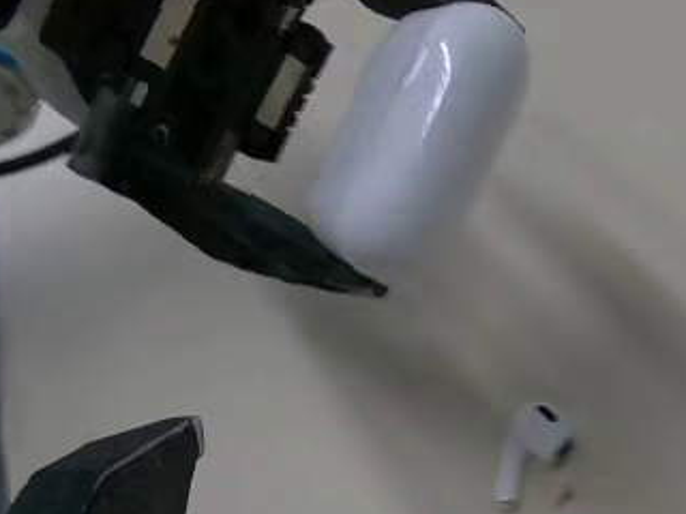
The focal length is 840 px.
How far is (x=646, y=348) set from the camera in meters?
0.230

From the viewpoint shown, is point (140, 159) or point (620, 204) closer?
point (140, 159)

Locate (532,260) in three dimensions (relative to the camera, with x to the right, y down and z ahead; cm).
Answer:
(6.2, 0.1, 26.8)

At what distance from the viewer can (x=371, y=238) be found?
0.159 metres

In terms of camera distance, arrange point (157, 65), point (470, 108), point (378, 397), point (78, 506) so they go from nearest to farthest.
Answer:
point (78, 506) < point (470, 108) < point (157, 65) < point (378, 397)

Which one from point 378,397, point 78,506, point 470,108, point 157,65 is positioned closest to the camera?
point 78,506

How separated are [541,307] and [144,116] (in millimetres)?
127

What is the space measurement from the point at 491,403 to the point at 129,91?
0.419 feet

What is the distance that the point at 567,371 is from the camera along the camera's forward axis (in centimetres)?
23.6

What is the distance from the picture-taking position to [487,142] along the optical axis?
0.511 feet

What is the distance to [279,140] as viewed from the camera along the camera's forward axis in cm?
22.6

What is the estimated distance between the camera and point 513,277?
10.49 inches

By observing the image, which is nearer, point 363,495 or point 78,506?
point 78,506

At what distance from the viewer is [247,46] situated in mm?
214

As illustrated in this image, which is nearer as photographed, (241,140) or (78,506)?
(78,506)

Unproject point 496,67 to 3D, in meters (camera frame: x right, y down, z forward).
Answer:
(0.028, -0.034, 0.155)

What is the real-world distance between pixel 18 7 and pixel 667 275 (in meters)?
0.183

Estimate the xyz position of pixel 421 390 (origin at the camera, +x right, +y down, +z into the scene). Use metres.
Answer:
(0.024, 0.041, 0.252)

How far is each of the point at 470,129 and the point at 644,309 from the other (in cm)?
11.4

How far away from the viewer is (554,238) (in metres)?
0.270

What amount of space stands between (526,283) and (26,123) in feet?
0.602

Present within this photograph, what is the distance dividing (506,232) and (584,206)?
0.027m

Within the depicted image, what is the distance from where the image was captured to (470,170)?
0.155 metres
